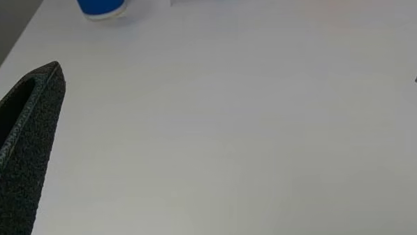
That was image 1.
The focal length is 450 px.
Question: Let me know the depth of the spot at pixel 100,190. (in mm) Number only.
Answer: 370

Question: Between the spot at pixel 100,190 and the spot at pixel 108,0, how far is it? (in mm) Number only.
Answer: 300

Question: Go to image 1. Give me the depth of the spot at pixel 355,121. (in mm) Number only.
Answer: 383

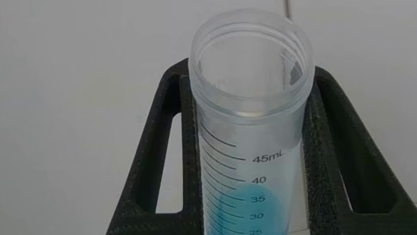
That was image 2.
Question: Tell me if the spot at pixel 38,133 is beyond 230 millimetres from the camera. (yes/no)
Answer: Yes.

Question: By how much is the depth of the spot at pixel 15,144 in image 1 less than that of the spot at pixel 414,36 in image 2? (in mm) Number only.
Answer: 283

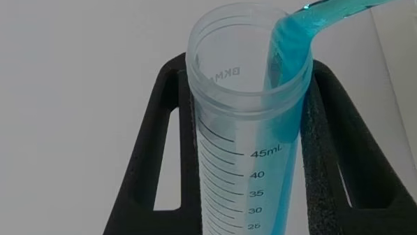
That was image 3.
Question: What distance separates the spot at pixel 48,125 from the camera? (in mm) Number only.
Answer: 369

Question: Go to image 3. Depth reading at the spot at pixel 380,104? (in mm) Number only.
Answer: 372

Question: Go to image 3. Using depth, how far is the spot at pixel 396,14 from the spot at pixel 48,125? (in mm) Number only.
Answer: 308

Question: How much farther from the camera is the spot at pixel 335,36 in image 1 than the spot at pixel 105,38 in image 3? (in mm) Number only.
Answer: 94

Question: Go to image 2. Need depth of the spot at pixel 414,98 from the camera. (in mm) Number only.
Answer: 409

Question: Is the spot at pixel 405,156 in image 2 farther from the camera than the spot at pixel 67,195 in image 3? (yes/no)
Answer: Yes.

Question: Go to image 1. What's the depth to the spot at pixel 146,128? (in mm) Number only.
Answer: 416

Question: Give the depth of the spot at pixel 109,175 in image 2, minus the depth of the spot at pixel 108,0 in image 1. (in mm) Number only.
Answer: -157

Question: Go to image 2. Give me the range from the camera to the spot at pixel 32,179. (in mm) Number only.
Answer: 417

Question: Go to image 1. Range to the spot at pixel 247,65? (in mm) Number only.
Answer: 467

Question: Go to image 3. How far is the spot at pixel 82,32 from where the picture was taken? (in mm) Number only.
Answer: 391

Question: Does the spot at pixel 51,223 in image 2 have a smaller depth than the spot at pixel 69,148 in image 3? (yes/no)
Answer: No.

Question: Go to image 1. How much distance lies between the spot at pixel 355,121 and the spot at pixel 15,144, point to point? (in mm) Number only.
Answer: 335

